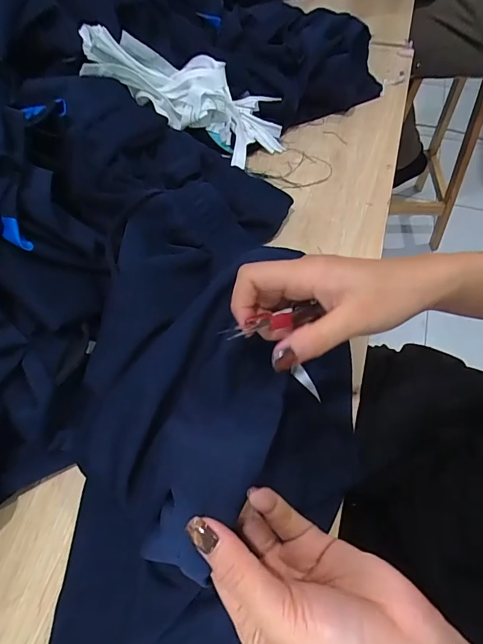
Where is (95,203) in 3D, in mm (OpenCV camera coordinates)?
(-155, -126, 415)

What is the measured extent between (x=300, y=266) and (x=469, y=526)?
0.818 ft

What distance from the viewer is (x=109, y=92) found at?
467 mm

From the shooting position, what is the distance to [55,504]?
34.9 centimetres

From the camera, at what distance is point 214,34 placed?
0.560 metres

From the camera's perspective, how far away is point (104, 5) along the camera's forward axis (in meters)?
0.483

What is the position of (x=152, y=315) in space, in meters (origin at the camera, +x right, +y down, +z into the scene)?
(-0.077, -0.006, 0.344)

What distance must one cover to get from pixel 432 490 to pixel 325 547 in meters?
0.184

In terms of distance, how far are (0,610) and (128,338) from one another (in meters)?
0.234

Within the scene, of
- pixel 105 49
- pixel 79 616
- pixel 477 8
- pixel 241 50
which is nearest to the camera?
pixel 79 616

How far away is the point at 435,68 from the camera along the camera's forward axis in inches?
33.16

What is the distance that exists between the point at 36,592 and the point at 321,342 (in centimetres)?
30.7

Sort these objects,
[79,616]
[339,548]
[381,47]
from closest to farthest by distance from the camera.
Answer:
[339,548], [79,616], [381,47]

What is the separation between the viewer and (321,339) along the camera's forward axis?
240 mm

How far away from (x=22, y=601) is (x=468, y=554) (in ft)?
1.153

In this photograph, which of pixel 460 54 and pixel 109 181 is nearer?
pixel 109 181

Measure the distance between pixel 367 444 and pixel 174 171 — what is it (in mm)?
383

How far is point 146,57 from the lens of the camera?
0.531 meters

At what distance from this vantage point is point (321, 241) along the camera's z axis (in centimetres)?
47.7

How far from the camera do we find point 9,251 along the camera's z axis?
31.6cm

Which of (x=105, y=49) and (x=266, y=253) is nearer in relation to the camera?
(x=266, y=253)

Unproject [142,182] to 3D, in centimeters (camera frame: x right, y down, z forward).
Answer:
(-10.7, -15.2, 42.7)

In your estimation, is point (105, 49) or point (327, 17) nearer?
point (105, 49)
